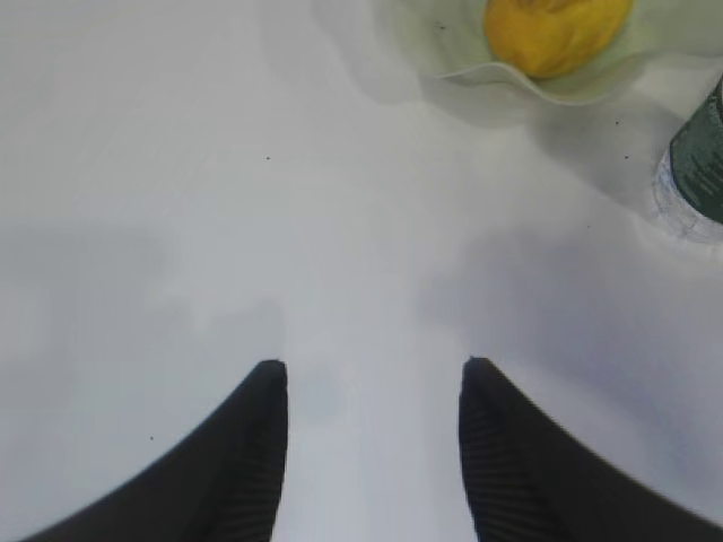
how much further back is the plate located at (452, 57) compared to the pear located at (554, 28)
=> around 5.5 centimetres
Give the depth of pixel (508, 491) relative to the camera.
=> around 8.6 centimetres
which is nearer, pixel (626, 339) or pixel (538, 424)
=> pixel (538, 424)
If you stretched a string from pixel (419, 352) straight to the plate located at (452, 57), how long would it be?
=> around 17.6 centimetres
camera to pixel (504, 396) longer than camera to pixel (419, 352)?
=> no
